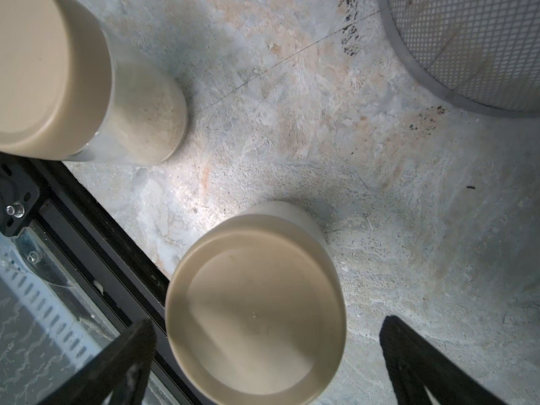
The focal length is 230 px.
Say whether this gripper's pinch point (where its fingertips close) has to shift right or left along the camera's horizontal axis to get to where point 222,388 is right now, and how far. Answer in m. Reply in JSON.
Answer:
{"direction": "left", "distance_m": 0.020}

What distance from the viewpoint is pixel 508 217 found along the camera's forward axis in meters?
0.186

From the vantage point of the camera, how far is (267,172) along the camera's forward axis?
8.16 inches

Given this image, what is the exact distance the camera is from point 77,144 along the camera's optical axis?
12.2 cm

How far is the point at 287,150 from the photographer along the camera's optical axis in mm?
203

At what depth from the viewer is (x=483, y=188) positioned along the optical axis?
0.186 metres

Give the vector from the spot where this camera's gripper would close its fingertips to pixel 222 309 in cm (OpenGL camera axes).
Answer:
(-1.9, 0.6, -0.3)

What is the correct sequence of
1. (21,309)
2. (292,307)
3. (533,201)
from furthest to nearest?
(21,309)
(533,201)
(292,307)

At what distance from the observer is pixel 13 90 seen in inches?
4.07

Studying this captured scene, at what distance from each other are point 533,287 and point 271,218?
23.3cm

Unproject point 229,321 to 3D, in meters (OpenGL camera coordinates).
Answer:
(-0.018, -0.048, -0.099)

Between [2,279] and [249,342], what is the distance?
0.331m

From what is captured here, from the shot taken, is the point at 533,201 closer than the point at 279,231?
No

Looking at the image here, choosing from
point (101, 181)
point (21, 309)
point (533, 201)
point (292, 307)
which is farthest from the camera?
point (21, 309)

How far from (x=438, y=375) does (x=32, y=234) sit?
1.150 feet

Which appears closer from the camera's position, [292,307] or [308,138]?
[292,307]

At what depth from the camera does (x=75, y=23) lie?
10.4 centimetres

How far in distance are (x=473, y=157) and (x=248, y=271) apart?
7.95 inches

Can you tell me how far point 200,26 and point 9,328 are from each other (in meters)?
0.371

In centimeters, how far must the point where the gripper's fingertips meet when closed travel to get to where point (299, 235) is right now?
3.9

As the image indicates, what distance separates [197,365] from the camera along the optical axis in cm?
10.2

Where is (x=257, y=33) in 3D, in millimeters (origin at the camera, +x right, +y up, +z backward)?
(-11, 139, -198)

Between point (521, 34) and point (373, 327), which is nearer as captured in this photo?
point (521, 34)

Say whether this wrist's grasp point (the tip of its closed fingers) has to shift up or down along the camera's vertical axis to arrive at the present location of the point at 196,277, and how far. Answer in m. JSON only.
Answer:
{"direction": "up", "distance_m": 0.019}

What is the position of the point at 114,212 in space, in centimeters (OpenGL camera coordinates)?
(-15.9, -1.0, -22.9)

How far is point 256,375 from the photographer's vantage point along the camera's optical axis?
0.099 metres

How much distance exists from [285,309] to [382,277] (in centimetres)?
14.2
